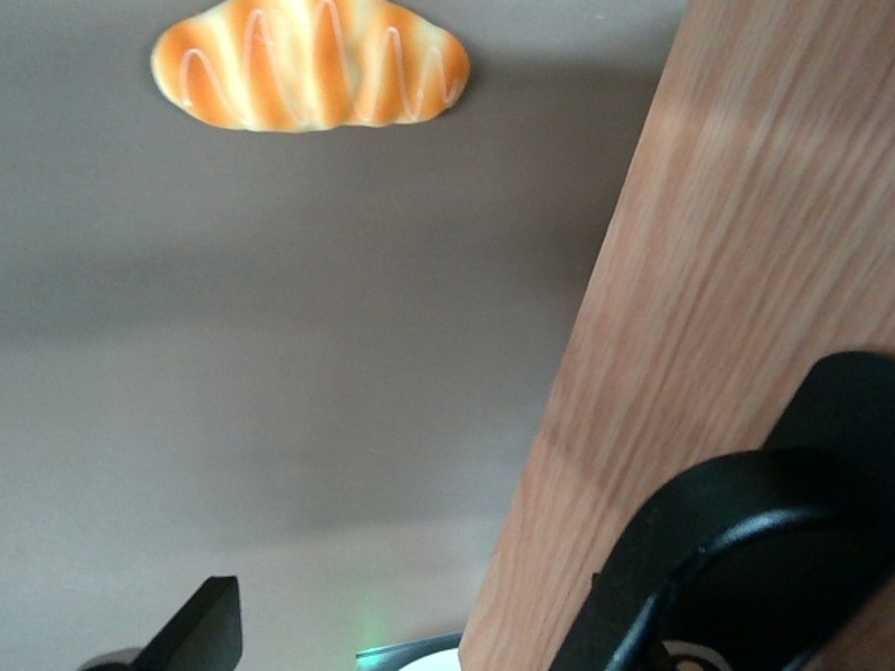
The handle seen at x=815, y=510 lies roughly 10.2 centimeters from the fingertips.
